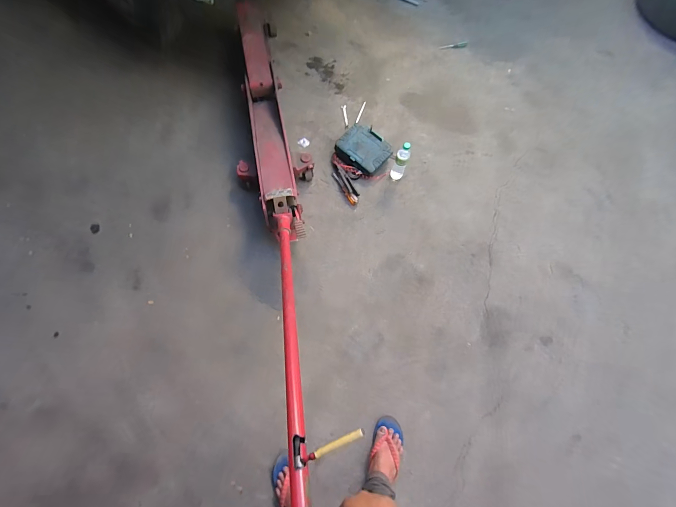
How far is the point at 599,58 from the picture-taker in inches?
67.02

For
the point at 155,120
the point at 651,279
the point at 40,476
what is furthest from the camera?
the point at 155,120

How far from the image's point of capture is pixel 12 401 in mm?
1084

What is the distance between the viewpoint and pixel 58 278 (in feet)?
4.023

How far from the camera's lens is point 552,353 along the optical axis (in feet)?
3.973

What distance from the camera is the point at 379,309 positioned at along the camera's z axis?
4.112 feet

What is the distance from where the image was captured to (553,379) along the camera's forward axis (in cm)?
118.4

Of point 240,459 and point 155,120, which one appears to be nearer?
point 240,459

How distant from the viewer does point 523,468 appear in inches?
43.05

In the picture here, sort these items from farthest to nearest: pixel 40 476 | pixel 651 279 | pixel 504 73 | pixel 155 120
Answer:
pixel 504 73
pixel 155 120
pixel 651 279
pixel 40 476

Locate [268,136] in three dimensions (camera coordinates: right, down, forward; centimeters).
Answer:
(-29.4, -49.8, 132.5)

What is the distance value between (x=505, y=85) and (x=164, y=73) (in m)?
1.691

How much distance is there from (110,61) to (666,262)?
2.650 m

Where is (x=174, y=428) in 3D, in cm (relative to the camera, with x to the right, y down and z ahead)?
(-57.0, 60.8, 108.6)

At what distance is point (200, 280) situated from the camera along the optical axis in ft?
4.134

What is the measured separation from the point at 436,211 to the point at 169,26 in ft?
4.870

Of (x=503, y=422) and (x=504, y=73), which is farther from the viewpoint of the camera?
(x=504, y=73)

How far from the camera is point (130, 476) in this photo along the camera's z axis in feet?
3.363

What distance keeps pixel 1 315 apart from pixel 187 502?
37.55 inches

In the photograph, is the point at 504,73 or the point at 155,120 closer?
the point at 155,120

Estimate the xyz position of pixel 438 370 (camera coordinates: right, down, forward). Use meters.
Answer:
(0.381, 0.443, 1.179)

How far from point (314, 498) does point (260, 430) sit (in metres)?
0.277

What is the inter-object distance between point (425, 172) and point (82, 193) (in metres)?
1.518
